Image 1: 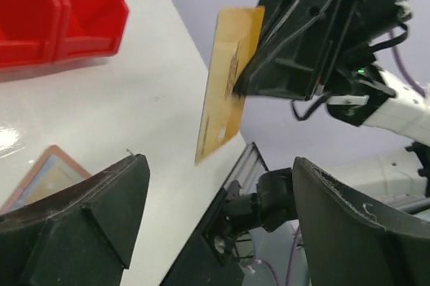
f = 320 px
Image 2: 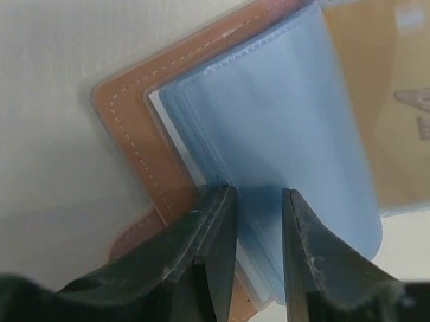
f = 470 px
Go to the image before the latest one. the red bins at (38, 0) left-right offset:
Left by 18.6 cm.
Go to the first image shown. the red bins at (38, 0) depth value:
31.2 cm.
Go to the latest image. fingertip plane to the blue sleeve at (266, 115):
1.8 cm.
